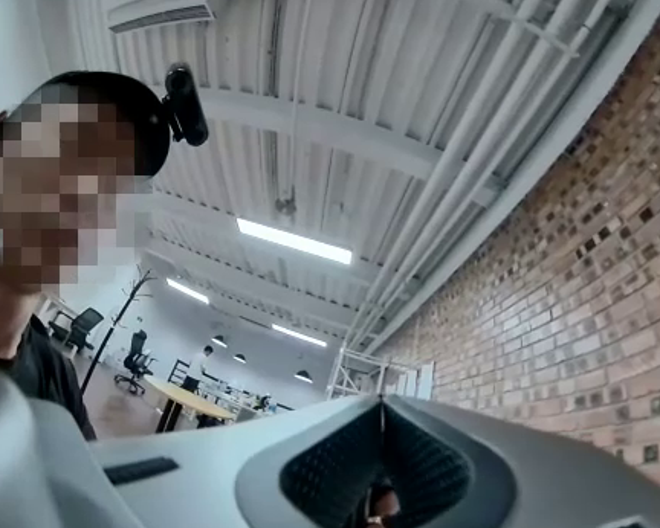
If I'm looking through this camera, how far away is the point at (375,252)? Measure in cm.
About 281.2 centimeters.
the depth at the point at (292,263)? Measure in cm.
363.0 centimeters, roughly.
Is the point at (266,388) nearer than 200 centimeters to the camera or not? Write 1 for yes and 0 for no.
0
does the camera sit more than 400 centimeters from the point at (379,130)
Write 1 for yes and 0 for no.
0
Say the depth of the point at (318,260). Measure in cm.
Approximately 298.1 centimeters.
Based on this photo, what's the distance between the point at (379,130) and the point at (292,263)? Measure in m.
Roughly 2.449 meters in a straight line.
